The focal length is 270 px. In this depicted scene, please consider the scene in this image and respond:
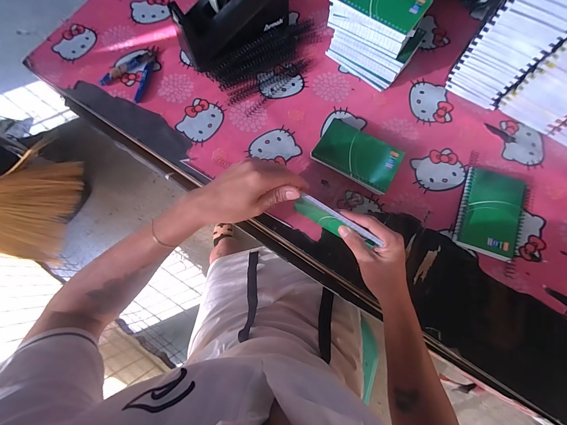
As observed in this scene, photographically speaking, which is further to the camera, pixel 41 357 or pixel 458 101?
pixel 458 101

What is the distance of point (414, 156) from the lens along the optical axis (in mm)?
460

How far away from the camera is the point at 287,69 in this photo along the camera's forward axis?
0.507 metres

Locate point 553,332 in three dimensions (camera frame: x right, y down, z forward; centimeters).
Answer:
(38.4, 17.1, 38.6)

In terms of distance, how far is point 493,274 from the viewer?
411 mm

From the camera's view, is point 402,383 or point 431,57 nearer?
point 402,383

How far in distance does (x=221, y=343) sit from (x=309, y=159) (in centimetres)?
35.9

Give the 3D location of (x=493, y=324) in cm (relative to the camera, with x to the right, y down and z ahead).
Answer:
(30.5, 16.3, 39.3)

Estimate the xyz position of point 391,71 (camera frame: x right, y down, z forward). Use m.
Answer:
(0.183, -0.240, 0.462)

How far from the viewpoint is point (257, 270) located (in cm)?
62.3

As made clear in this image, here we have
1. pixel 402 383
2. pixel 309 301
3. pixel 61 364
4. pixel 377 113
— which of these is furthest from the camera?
pixel 309 301

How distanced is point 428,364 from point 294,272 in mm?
309

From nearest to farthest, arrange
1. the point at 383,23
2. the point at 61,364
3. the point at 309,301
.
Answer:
the point at 61,364, the point at 383,23, the point at 309,301

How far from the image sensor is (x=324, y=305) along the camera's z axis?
1.798 feet

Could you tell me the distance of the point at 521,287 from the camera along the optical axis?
1.325 feet

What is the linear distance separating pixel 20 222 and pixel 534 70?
156.1 centimetres

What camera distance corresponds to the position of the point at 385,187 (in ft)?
1.389

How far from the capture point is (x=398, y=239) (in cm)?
34.0

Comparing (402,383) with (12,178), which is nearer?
(402,383)

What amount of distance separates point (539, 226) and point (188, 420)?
539 mm

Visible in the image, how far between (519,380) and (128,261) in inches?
21.52

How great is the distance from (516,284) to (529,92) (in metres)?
0.301

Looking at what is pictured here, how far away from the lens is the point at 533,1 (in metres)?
0.337
